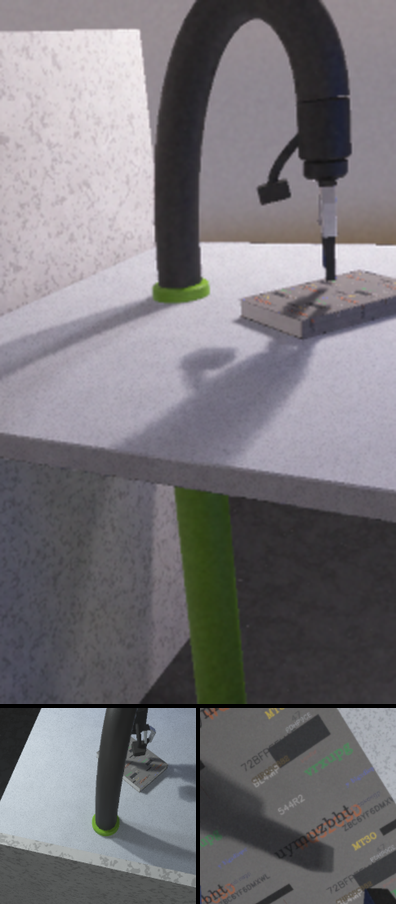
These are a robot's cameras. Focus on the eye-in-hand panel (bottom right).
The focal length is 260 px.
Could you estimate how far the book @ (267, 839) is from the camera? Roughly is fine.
14 cm

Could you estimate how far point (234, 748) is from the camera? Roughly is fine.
13 cm

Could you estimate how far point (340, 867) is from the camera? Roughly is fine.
14 cm

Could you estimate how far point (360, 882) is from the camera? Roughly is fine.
14 cm

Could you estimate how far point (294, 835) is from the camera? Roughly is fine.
14 cm

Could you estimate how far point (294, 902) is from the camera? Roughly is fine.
14 cm

